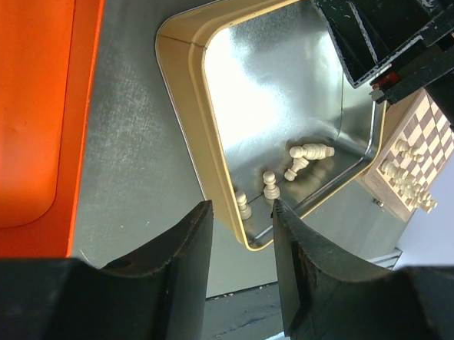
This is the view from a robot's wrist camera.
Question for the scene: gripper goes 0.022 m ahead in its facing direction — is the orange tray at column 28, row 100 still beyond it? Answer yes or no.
yes
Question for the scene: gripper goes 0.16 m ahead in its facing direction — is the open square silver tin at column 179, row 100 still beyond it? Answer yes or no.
no
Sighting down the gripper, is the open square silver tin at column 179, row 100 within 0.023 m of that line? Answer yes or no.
no
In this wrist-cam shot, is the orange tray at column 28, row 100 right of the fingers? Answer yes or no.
no
